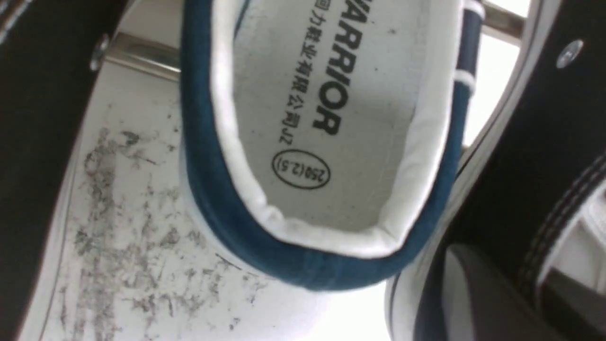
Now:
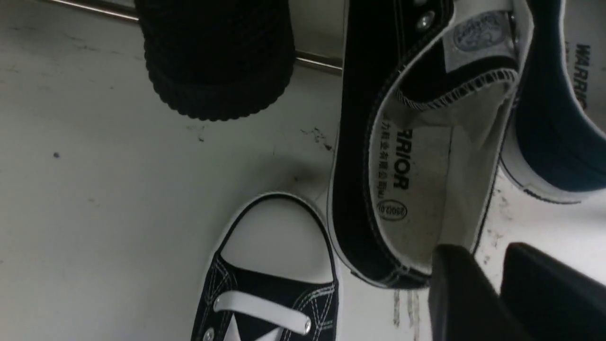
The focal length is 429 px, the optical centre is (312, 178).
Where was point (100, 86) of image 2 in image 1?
out of view
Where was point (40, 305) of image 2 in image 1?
out of view
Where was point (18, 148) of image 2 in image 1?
out of view
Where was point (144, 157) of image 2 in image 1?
out of view
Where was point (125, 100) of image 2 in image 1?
out of view
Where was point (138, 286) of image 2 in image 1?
out of view
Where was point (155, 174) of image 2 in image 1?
out of view
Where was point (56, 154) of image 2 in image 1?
out of view
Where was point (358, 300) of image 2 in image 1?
out of view
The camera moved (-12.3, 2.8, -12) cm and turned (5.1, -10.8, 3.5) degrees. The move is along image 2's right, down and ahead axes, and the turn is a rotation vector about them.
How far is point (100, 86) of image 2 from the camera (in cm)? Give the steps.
Match in image 1: out of view, so can't triangulate
Estimated depth ~ 33.9 cm
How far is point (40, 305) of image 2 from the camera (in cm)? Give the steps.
Match in image 1: out of view, so can't triangulate
Estimated depth ~ 30.1 cm
